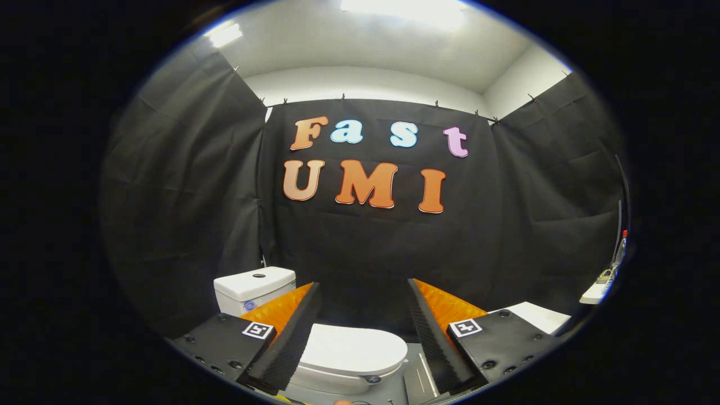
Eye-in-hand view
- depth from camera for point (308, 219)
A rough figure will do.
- 1.18 meters.
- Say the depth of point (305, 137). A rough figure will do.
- 1.25 meters.
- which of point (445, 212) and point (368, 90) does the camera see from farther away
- Point (368, 90).
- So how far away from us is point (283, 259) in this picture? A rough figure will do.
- 1.20 meters.
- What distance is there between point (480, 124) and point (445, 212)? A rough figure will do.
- 0.90 meters.
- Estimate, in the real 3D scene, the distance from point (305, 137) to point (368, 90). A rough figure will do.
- 0.75 meters.
